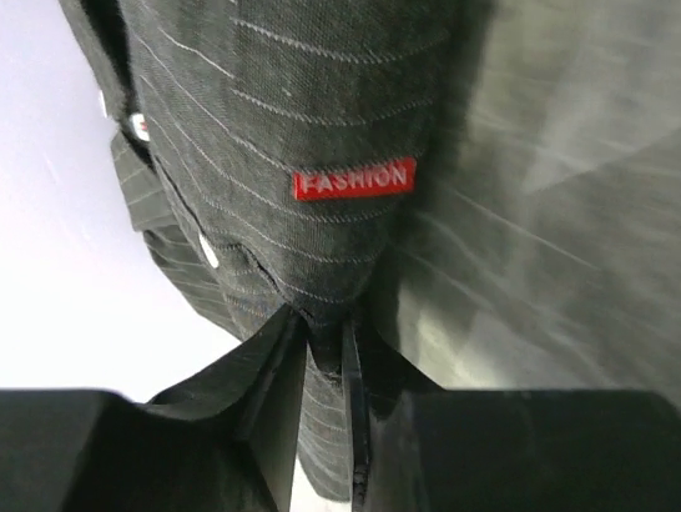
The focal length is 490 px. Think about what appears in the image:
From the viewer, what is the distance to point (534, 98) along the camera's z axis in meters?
0.077

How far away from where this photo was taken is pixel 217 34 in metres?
0.093

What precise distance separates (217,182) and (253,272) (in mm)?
33

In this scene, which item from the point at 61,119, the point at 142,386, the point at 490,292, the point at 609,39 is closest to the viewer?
the point at 609,39

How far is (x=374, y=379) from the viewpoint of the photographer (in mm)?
85

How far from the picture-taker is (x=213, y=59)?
0.321 ft

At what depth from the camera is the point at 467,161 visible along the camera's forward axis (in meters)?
0.097

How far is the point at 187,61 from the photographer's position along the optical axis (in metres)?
0.106

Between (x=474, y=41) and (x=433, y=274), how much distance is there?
0.059 m

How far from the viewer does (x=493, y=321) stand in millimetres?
111

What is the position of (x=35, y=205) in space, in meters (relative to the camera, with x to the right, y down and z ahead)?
(-0.176, -0.029, 0.281)

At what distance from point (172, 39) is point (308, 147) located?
4.3cm

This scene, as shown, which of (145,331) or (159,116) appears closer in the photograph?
(159,116)

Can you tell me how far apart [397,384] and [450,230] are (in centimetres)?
4.2

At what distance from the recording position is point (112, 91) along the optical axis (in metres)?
0.171

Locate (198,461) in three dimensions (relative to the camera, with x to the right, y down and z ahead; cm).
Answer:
(-1.5, 2.1, 5.1)

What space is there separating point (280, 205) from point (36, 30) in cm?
20.3

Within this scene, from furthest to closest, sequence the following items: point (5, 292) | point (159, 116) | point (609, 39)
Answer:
point (5, 292) → point (159, 116) → point (609, 39)

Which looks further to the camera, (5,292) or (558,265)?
(5,292)

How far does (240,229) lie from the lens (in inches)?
5.03

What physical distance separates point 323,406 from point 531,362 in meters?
0.089

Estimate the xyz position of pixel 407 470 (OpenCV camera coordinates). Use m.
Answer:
(0.005, 0.015, 0.033)

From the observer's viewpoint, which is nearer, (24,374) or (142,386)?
(24,374)
